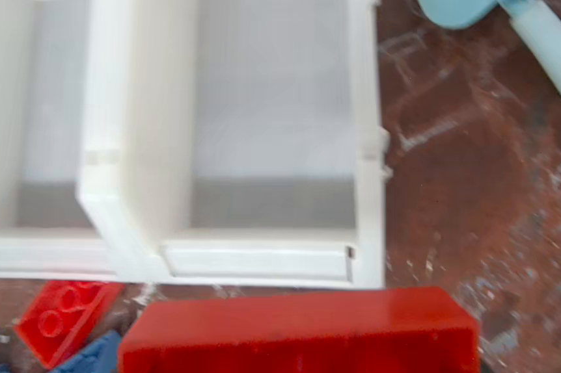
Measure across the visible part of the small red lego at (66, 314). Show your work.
Actual span: about 3.7 cm
Edges: (38, 294), (90, 331)
Span in the image = sqrt((90 - 38)^2 + (331 - 294)^2) = 64 px
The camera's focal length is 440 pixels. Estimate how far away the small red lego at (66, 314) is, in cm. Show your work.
Depth = focal length * actual span / span in the image = 440 * 3.7 / 64 = 25.4 cm
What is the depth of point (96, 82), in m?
0.200
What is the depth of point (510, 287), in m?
0.225
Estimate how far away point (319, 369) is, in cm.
7.2
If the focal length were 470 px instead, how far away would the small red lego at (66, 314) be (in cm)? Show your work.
Depth = focal length * actual span / span in the image = 470 * 3.7 / 64 = 27.2 cm
